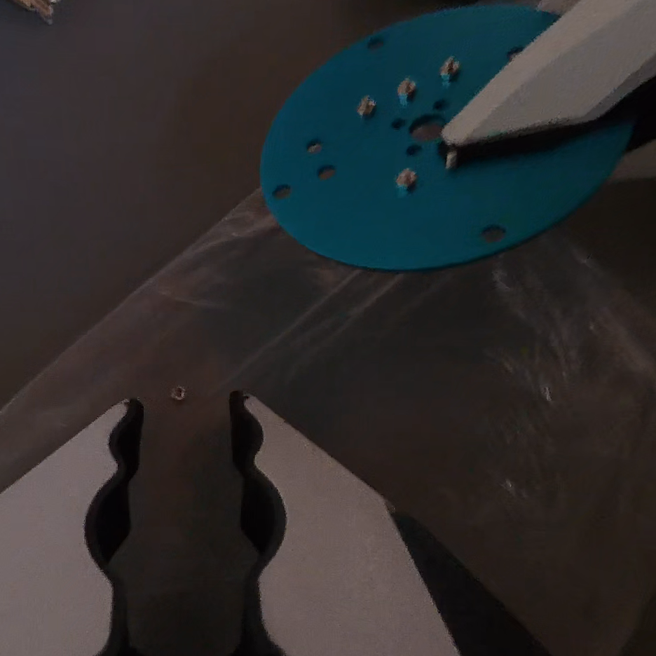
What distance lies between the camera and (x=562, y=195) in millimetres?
137

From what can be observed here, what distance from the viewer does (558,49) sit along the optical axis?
0.139 meters

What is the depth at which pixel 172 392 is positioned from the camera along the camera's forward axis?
15.6 cm

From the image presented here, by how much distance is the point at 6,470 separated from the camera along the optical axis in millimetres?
127

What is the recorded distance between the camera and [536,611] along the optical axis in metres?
0.169

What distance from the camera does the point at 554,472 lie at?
193mm

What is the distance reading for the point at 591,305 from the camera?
0.758 feet

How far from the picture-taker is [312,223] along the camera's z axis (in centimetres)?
14.4

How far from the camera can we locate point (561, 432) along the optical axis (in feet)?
0.661
